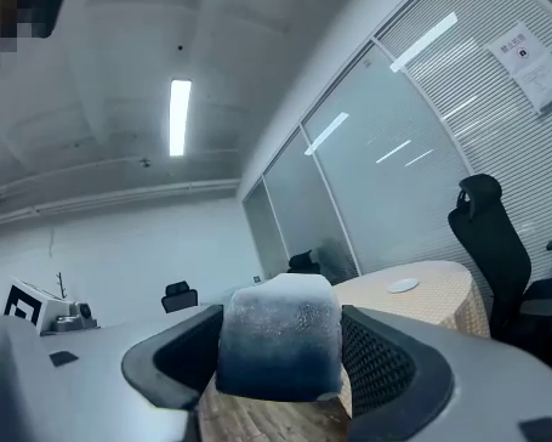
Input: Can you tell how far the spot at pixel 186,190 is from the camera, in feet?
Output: It's roughly 9.8 ft from the lens.
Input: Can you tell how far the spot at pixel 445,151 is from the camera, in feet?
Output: It's roughly 2.7 ft from the lens.
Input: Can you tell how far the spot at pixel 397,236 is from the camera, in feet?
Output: It's roughly 4.0 ft from the lens.
